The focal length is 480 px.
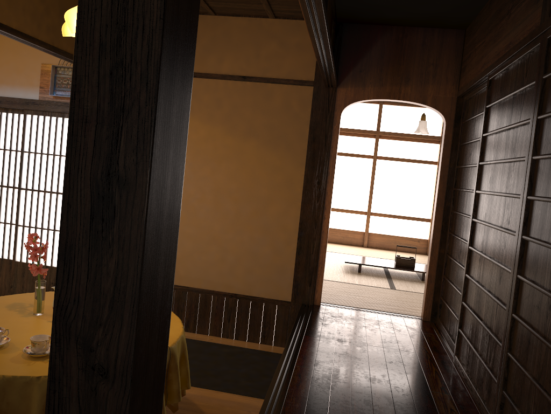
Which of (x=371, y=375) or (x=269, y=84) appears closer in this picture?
(x=371, y=375)

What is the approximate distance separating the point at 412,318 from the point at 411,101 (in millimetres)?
1947

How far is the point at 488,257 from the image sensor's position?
9.19 ft

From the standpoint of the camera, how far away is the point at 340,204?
12.6 metres

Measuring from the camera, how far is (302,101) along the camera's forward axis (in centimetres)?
439

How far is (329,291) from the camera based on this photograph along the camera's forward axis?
5010 millimetres

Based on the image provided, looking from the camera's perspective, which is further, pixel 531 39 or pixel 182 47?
pixel 531 39

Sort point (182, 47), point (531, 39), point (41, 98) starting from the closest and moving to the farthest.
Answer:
point (182, 47) < point (531, 39) < point (41, 98)

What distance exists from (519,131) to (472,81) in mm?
1235

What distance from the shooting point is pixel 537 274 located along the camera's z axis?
212 cm

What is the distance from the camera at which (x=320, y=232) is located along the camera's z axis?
14.4 ft

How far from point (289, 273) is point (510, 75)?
252cm

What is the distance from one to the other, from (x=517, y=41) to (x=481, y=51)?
2.75 ft

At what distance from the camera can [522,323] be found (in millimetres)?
2182

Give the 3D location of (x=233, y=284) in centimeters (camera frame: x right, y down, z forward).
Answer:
(-40, 87, 455)

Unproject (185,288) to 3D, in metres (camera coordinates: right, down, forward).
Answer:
(-0.87, 0.92, 4.62)

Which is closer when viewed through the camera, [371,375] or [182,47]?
[182,47]

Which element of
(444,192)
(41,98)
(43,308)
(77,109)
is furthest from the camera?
(41,98)

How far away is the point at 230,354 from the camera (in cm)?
417

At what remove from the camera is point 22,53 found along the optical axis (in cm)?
482

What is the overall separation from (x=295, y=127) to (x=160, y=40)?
3920 millimetres

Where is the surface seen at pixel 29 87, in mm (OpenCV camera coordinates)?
(-2480, -1064, 4815)

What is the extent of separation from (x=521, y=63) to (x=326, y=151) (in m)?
1.96
